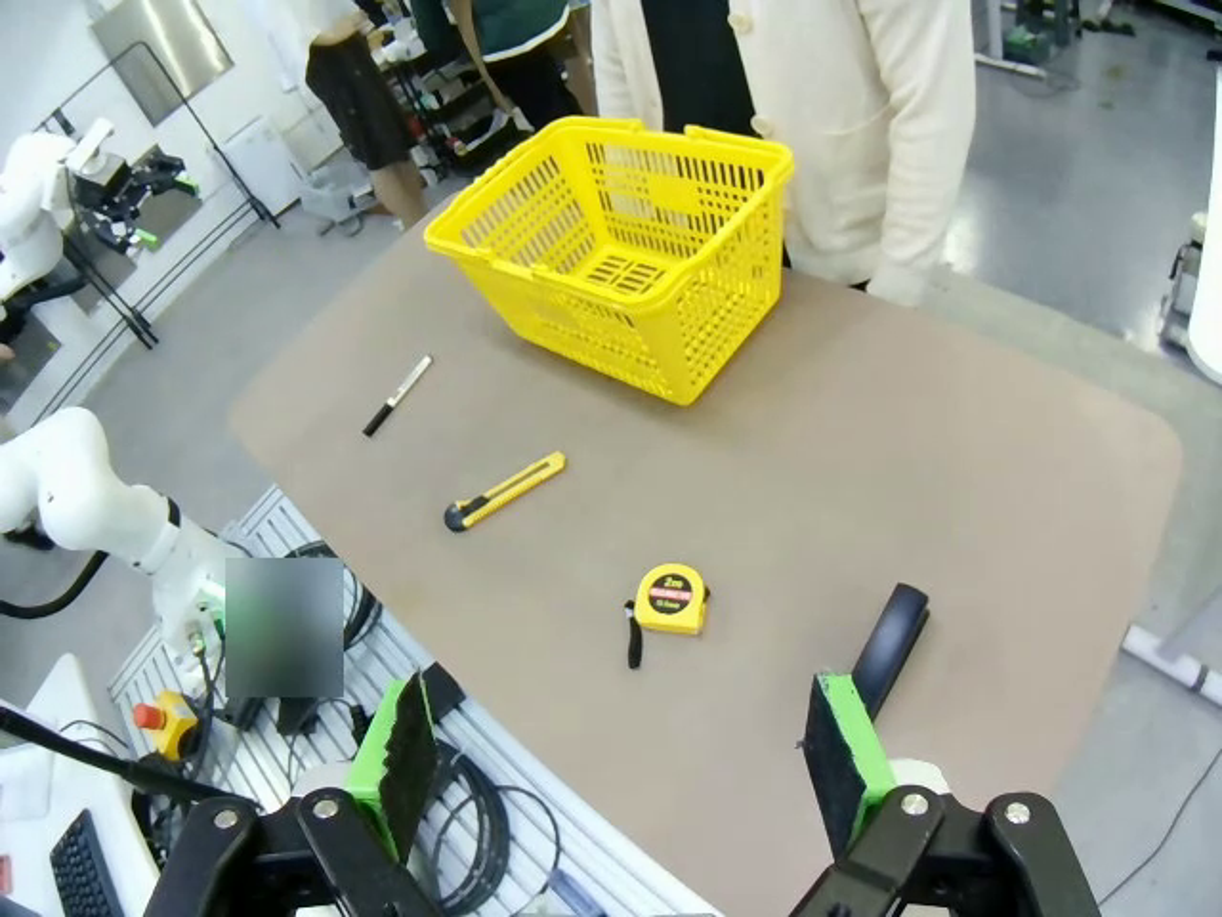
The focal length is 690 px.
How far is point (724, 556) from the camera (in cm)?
61.3
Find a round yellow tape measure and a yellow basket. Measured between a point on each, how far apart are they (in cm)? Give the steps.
Round yellow tape measure: pixel (673, 593), depth ≈ 58.3 cm
Yellow basket: pixel (621, 243), depth ≈ 89.2 cm
Offset in the image plane ≈ 41.1 cm
Depth offset = 89.2 - 58.3 = 30.9 cm
Distance = √(offset in the image plane² + depth offset²) = √(41.1² + 30.9²) = 51.4 cm
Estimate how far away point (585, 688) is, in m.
0.584
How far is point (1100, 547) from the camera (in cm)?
49.6
